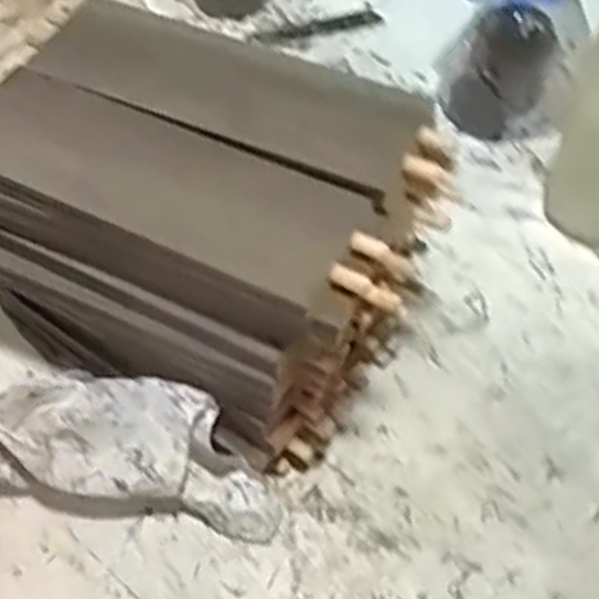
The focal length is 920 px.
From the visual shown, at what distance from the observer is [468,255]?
2.009 feet

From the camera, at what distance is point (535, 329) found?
583mm

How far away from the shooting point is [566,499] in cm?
51.3

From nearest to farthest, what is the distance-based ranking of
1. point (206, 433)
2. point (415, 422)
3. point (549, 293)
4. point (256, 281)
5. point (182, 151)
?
point (256, 281)
point (182, 151)
point (206, 433)
point (415, 422)
point (549, 293)

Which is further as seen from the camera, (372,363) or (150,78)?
(372,363)

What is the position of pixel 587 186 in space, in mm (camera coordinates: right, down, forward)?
(186, -73, 602)

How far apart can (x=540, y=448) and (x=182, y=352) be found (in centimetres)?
21.6

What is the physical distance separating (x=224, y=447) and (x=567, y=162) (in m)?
0.291

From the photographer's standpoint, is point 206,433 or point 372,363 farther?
point 372,363

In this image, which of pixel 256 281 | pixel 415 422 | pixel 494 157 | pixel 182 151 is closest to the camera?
pixel 256 281

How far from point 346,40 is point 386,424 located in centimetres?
34.5

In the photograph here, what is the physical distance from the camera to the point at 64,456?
0.486 m

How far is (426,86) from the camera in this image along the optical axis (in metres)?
0.709

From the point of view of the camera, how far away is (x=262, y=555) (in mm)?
496

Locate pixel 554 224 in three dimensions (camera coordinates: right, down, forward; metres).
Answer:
(0.173, -0.050, 0.631)

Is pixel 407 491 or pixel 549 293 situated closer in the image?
pixel 407 491

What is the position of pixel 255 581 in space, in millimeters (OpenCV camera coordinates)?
(-24, 151, 487)

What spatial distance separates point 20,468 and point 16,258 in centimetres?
11.6

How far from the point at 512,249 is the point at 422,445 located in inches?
6.31

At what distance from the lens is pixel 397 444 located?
0.534 meters

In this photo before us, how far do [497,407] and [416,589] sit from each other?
0.406ft

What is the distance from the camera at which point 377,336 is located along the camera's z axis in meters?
0.551

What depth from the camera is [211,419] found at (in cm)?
48.6
